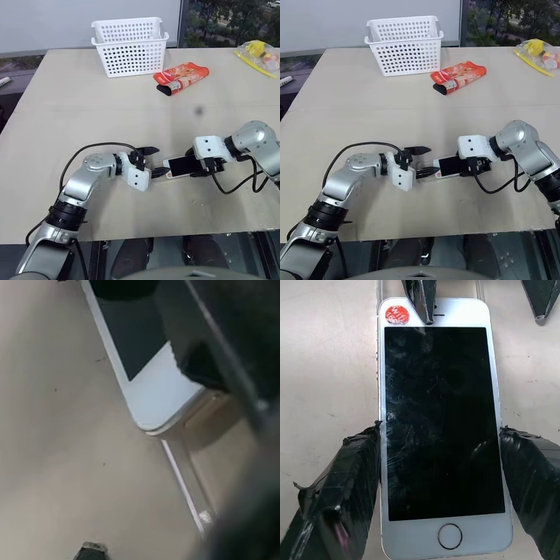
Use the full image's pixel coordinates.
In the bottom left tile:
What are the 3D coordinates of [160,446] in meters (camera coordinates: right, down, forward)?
(0.005, 0.006, 0.113)

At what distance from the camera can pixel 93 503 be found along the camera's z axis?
0.407ft

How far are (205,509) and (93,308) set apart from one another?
0.066m

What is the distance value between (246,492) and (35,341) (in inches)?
5.80

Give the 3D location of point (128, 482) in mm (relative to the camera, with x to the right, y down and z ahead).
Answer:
(-3, 15, 117)

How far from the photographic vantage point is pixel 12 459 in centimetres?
16.5

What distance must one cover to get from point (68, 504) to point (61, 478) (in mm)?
10

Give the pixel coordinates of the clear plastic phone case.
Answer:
(194, 485)

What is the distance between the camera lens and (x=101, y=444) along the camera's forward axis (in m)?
0.130

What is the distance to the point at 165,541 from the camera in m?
0.103

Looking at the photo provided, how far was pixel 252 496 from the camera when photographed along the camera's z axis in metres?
0.042

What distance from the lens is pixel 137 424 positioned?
10.7 centimetres

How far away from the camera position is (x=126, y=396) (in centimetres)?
10.8

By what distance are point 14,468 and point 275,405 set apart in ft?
0.447

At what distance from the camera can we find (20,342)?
0.613 ft
